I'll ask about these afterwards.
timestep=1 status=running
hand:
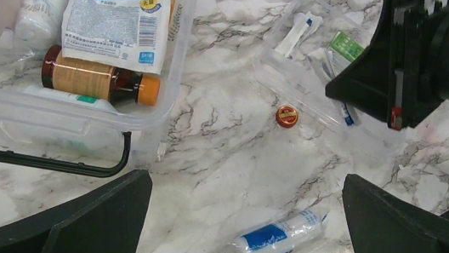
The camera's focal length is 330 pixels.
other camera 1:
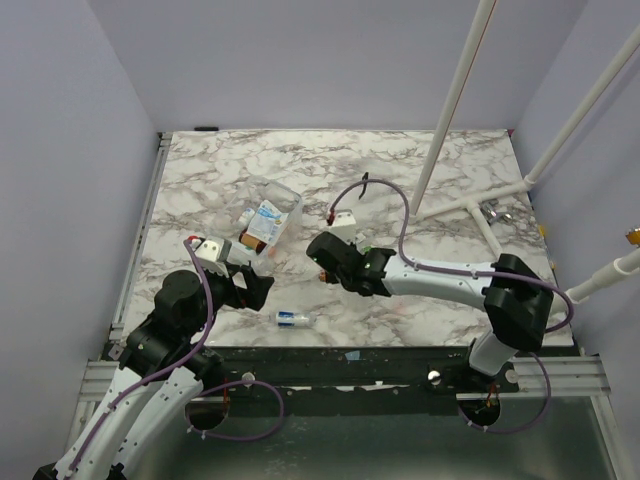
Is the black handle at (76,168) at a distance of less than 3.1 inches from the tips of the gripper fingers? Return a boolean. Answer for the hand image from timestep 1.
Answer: false
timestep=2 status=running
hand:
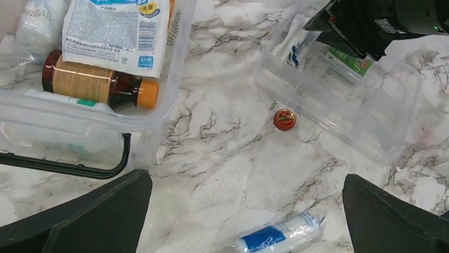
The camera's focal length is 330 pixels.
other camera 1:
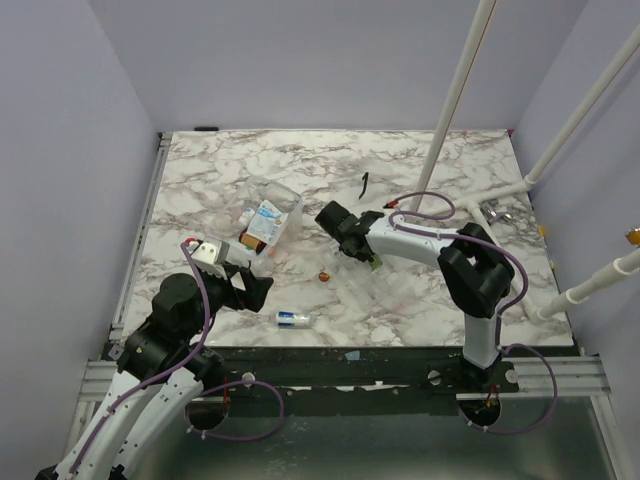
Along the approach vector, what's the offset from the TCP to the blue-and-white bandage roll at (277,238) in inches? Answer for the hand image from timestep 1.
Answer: 2
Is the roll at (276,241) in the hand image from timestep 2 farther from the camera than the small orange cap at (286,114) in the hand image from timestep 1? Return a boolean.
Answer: false
